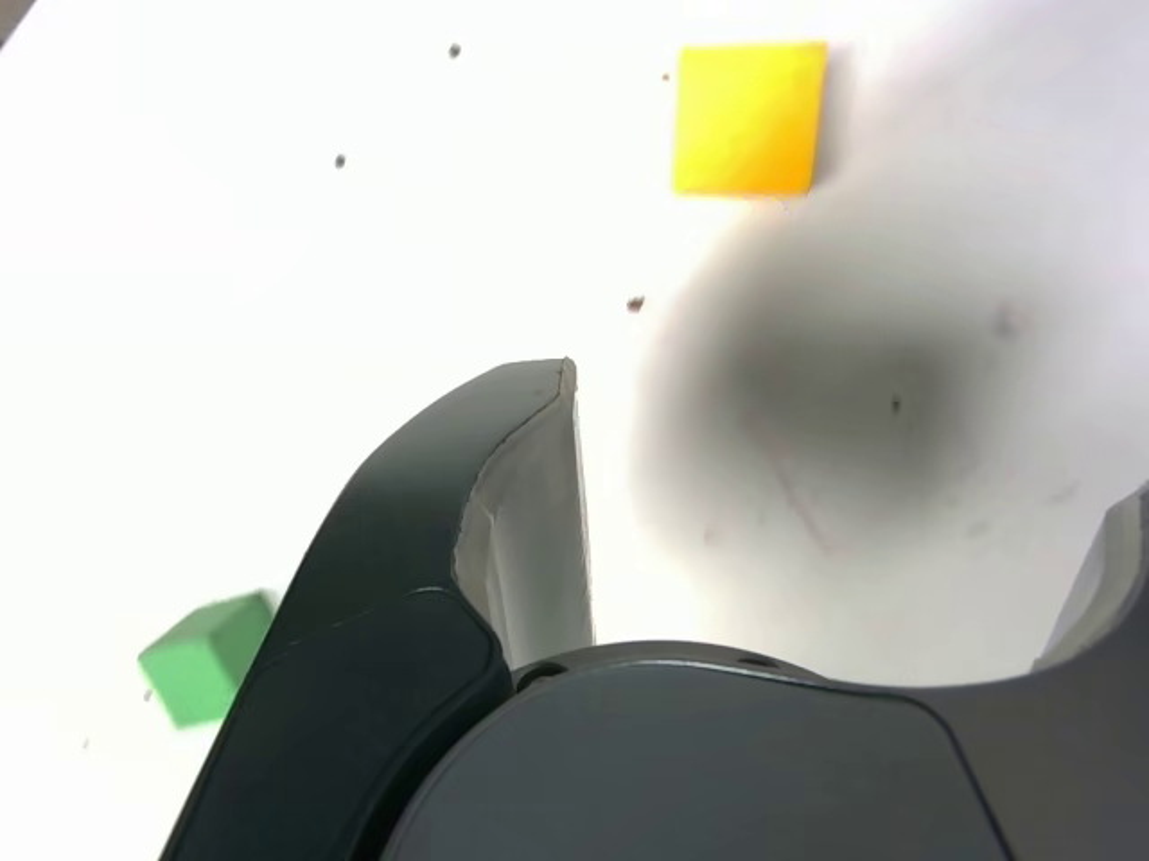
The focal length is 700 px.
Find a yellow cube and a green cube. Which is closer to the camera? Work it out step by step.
Yellow cube: at (751, 119), depth ≈ 19.5 cm
Green cube: at (203, 657), depth ≈ 29.5 cm
Comparison: 19.5 < 29.5
Closer to the camera: yellow cube
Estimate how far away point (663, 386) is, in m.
0.26
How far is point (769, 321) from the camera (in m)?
0.25
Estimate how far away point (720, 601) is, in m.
0.29
